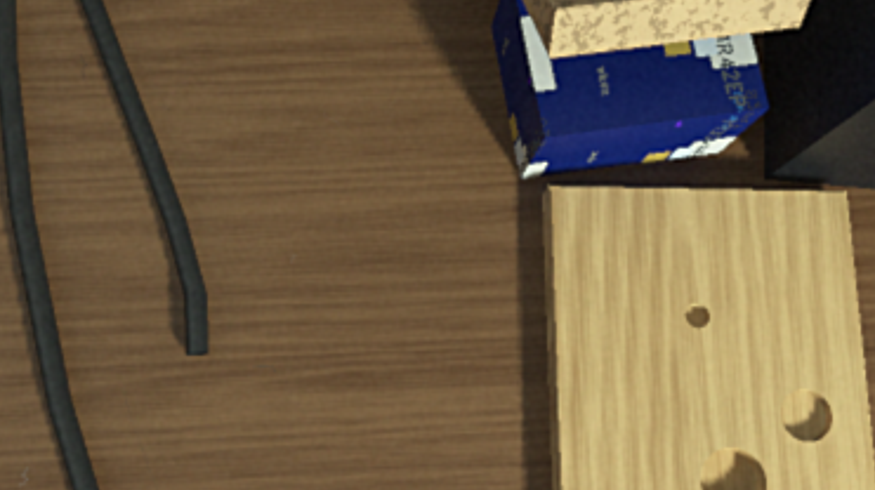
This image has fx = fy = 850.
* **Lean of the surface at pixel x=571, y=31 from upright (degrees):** 27°
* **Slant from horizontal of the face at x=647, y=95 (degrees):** 0°
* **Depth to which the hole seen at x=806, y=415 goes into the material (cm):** 0.3 cm
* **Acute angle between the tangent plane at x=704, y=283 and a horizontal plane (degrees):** 0°
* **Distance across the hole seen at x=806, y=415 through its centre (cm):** 1.4 cm
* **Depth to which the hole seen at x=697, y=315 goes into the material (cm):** 0.3 cm
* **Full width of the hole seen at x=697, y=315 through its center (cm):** 0.7 cm
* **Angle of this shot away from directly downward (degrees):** 17°
